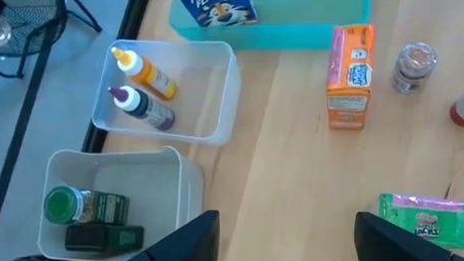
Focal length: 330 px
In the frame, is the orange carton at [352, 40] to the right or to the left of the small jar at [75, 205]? Right
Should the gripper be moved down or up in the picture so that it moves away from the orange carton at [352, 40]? Down
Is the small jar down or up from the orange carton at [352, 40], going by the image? Down
